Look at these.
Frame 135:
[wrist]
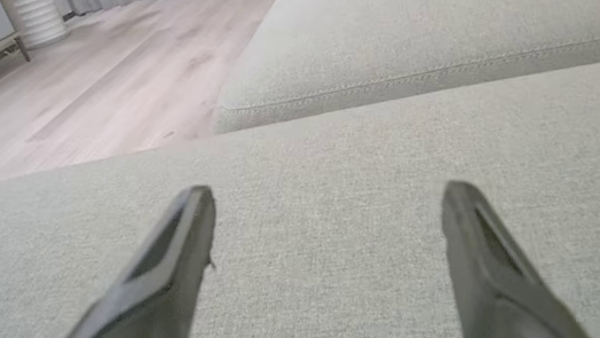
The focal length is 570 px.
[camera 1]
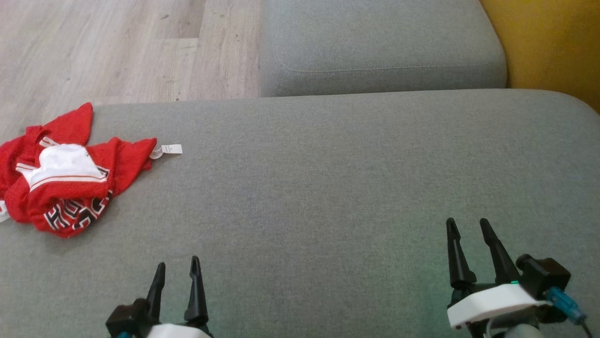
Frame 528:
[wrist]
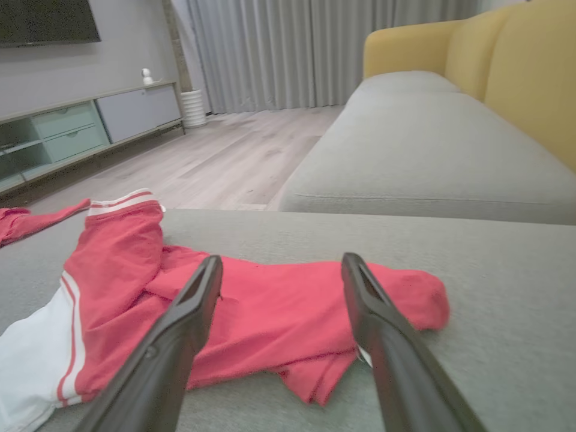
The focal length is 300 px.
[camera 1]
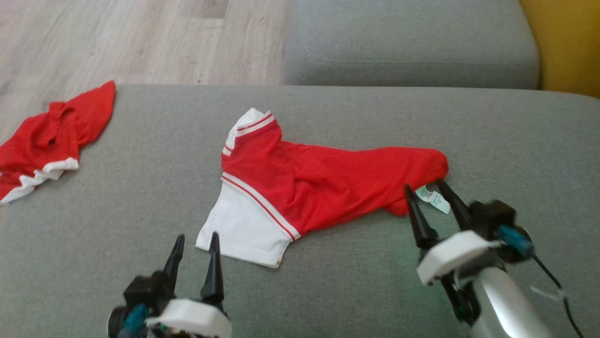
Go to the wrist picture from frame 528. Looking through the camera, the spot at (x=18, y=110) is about 1926 mm away.
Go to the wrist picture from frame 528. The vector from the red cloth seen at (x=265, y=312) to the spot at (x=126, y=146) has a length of 3123 mm.
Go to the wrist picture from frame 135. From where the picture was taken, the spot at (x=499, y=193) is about 297 mm away.
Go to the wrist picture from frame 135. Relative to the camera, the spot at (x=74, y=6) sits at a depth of 4049 mm.
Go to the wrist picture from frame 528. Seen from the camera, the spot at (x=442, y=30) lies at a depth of 2257 mm.
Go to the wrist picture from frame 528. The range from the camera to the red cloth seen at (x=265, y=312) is 227 mm.
